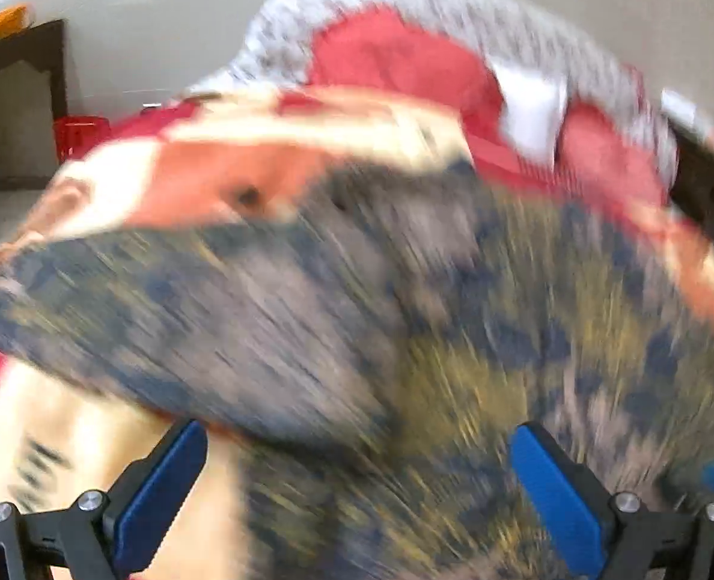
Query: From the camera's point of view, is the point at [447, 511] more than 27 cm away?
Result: no
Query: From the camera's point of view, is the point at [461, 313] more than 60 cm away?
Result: no
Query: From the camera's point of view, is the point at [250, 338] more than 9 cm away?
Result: yes
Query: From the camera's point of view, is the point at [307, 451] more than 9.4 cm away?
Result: yes
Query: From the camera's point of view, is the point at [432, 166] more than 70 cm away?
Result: no
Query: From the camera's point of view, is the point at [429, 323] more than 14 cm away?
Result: yes
